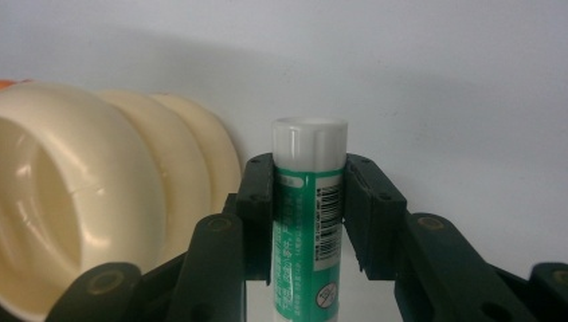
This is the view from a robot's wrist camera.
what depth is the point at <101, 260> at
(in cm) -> Its depth is about 9.6cm.
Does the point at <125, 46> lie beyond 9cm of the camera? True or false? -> True
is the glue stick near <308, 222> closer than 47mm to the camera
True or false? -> False
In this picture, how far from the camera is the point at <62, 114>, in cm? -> Close to 9.6cm.
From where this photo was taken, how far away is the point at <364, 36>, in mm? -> Approximately 143mm.
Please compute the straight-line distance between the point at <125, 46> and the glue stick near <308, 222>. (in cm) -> About 18.7cm.
